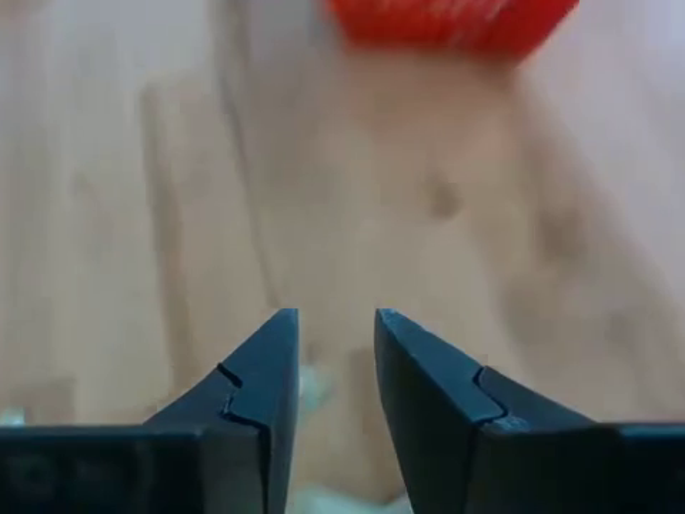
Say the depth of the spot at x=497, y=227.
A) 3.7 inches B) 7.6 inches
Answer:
B
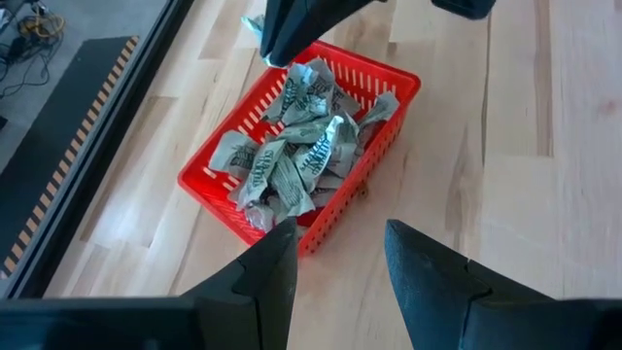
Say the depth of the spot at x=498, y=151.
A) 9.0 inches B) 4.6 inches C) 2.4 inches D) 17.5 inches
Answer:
A
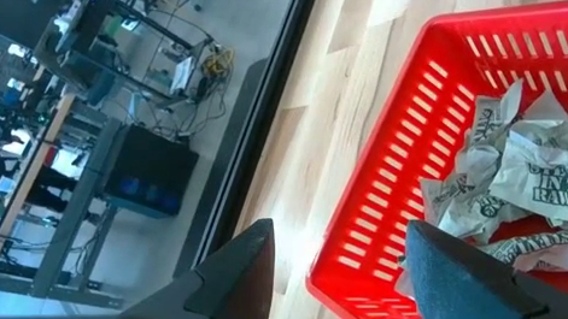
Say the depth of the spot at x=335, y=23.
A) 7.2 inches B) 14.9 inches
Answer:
B
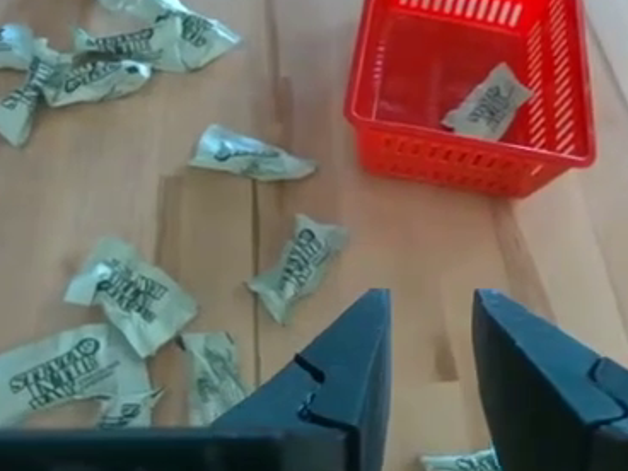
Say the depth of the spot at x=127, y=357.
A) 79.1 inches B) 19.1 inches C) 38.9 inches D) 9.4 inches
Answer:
D
